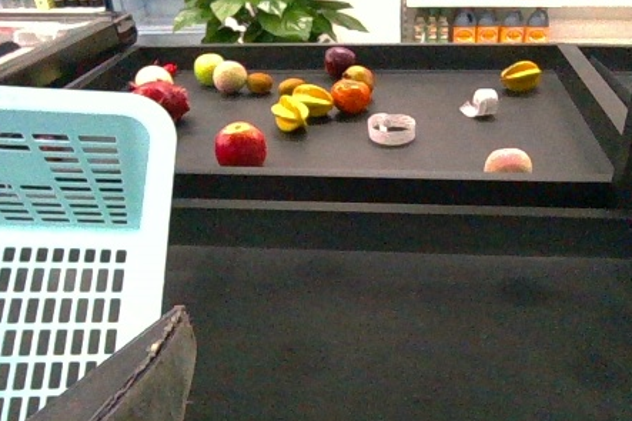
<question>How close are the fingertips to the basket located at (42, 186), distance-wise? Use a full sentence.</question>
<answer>The distance separating the basket from the fingertips is 42.5 centimeters.</answer>
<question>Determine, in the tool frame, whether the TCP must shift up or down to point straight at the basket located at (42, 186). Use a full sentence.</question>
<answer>In gripper coordinates, the vertical direction toward the basket located at (42, 186) is down.</answer>
